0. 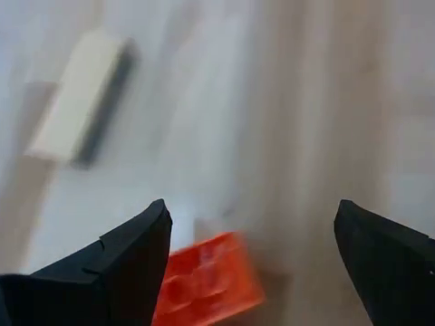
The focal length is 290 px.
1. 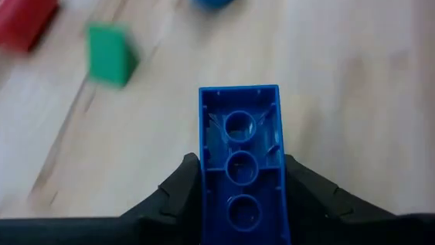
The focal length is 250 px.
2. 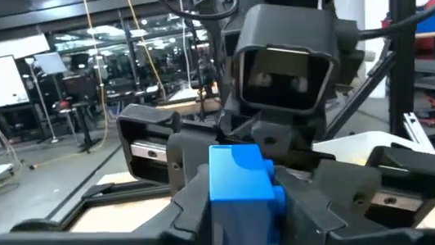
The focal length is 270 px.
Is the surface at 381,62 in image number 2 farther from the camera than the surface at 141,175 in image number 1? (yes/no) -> Yes.
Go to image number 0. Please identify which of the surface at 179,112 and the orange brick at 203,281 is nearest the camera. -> The orange brick at 203,281.
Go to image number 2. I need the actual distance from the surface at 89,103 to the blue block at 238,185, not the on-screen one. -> Approx. 450.8 centimetres.
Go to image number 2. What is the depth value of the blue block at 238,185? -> Approx. 8.3 centimetres.
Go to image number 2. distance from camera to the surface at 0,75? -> Approx. 399.7 centimetres.
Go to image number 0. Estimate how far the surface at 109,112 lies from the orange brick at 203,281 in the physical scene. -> Approx. 10.5 centimetres.
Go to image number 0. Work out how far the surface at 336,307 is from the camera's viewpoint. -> Approx. 13.4 centimetres.
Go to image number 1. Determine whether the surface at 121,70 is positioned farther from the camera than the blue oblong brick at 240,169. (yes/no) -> Yes.
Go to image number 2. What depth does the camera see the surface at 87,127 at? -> Approx. 430.7 centimetres.
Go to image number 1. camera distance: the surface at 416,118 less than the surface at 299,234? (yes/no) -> No.
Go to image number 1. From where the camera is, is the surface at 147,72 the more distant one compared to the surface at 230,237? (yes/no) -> Yes.
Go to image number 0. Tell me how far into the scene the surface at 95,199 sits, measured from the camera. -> Approx. 15.3 centimetres.
